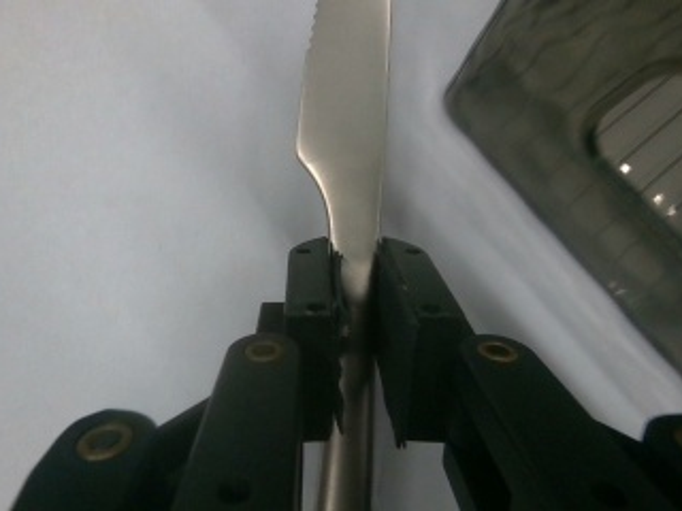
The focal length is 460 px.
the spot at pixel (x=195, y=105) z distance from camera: 0.131 m
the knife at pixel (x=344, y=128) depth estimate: 0.098 m
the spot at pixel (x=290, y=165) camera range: 0.131 m
